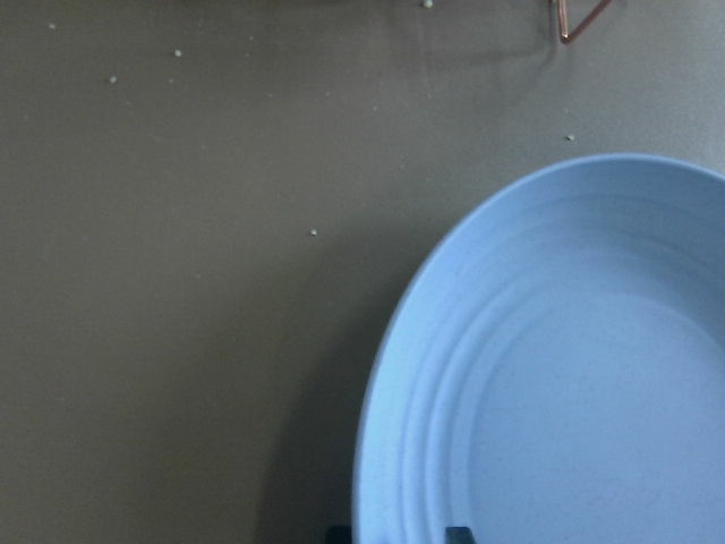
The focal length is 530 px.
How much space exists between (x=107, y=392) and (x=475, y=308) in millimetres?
120

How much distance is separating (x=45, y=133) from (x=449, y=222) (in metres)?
0.14

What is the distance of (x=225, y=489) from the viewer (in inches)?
6.07

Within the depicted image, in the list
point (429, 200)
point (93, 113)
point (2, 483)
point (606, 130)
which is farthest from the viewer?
point (606, 130)

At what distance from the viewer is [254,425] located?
161mm

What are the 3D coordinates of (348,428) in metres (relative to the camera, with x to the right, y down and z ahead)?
(-0.005, 0.049, 0.168)

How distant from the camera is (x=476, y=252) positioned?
18.3 centimetres

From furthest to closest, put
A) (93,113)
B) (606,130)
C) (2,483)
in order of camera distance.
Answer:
(606,130), (93,113), (2,483)

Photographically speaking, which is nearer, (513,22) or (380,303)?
(380,303)

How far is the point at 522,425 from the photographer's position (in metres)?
0.18

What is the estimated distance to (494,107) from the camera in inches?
8.47

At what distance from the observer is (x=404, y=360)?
0.17m

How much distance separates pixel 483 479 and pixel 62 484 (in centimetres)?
12.6

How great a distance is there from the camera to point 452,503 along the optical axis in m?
0.17

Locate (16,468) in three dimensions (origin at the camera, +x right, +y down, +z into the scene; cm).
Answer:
(-9.4, 5.2, 14.1)

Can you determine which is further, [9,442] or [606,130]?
[606,130]

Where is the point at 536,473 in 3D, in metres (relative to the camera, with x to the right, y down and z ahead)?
(0.059, 0.067, 0.179)

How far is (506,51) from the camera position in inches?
8.83

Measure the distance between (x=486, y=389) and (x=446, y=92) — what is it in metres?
0.12

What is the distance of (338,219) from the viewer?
184mm

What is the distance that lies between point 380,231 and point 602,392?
0.330 ft

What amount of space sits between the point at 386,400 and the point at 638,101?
0.18 meters

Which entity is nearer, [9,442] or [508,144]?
[9,442]
